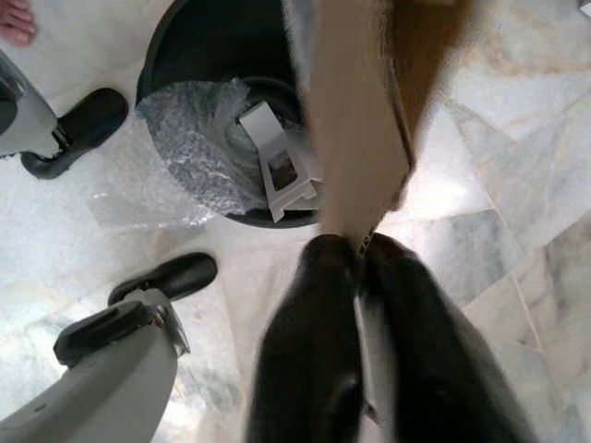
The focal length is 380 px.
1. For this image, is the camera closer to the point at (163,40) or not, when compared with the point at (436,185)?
Yes.
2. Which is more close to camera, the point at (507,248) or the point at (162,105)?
The point at (162,105).
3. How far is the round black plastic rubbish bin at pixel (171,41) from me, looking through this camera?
Approx. 42.5 cm.
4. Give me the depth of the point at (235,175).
Approx. 45.6 cm.
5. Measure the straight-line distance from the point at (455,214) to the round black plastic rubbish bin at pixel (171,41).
Approx. 58.3 cm.
